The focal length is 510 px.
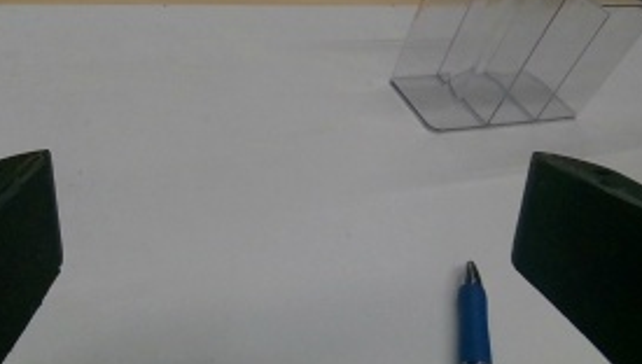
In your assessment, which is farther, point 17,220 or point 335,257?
point 335,257

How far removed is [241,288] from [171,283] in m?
0.029

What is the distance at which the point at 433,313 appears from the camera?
23.0cm

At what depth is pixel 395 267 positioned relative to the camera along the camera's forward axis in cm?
24.4

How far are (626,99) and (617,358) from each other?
391 mm

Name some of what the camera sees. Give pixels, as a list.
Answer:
- clear organizer (519, 40)

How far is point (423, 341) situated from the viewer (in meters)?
0.219

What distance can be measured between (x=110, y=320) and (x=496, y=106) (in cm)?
26.2

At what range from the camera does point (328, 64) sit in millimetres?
359

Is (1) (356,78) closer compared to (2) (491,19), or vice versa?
(2) (491,19)

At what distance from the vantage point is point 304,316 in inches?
8.36

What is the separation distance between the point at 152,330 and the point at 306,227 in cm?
8.8

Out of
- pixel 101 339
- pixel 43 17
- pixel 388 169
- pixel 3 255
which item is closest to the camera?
pixel 3 255

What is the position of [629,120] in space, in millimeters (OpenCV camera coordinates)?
(221, -45, 398)

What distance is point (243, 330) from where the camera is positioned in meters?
0.201

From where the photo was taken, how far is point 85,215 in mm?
218

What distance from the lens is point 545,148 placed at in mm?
346

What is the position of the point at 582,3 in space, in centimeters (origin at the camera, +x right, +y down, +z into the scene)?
(13.7, -9.5, 28.6)
